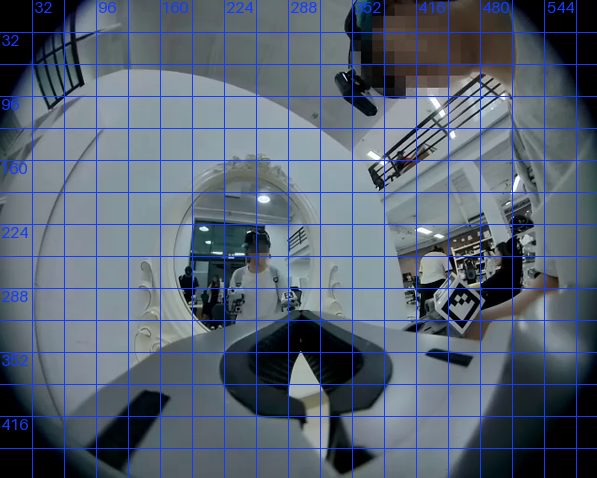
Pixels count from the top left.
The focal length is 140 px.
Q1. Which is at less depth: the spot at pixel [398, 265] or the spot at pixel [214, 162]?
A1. the spot at pixel [214, 162]

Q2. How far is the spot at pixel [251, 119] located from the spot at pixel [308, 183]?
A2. ~50.2cm

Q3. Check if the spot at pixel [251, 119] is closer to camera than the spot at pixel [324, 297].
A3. no

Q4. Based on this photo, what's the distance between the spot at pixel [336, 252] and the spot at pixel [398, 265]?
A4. ~60.2cm

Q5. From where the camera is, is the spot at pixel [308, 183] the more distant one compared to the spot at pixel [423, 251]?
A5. no

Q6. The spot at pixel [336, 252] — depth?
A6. ~55.4cm

